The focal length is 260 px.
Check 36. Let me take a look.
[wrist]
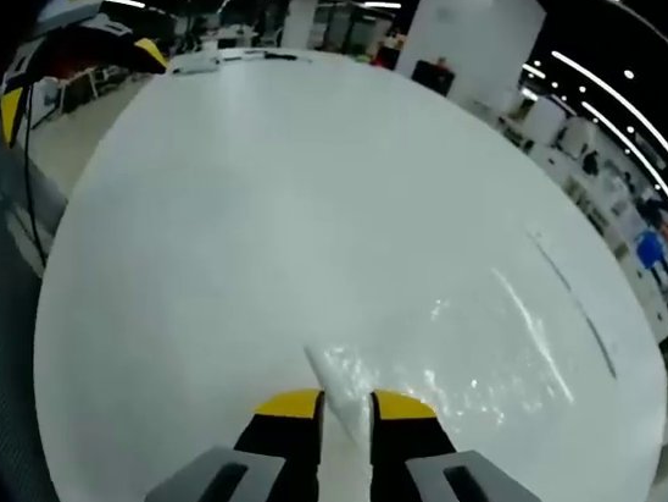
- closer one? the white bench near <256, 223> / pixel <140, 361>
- pixel <140, 361>
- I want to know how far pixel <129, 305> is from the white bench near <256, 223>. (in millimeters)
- 119 millimeters
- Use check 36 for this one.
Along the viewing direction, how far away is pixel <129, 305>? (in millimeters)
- 131 millimeters
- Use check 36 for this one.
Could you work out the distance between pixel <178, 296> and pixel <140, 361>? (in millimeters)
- 52 millimeters
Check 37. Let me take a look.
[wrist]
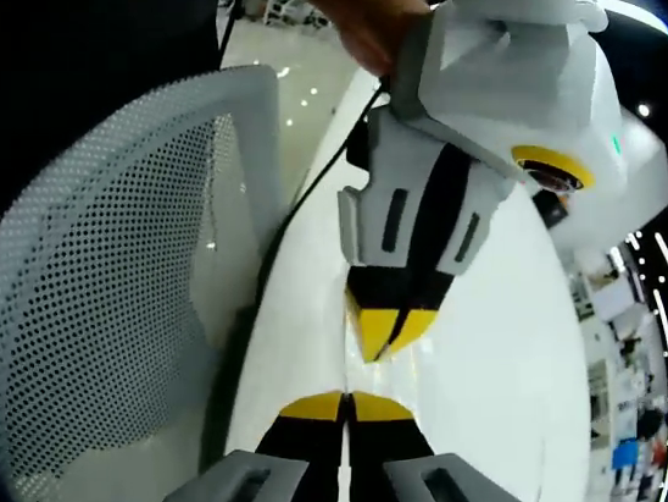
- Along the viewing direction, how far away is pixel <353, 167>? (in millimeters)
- 392 millimeters
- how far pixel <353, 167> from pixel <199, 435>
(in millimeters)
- 395 millimeters
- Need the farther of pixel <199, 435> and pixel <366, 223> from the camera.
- pixel <199, 435>
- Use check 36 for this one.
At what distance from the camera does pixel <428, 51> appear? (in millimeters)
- 1872 millimeters
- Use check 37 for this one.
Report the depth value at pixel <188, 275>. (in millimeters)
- 167 millimeters
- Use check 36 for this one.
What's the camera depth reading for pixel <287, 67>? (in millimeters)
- 681 millimeters
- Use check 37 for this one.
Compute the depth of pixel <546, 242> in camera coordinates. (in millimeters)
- 910 millimeters
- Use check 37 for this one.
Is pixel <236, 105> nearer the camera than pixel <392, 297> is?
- no
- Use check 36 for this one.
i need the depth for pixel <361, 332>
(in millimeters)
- 160 millimeters
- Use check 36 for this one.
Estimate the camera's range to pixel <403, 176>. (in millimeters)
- 306 millimeters
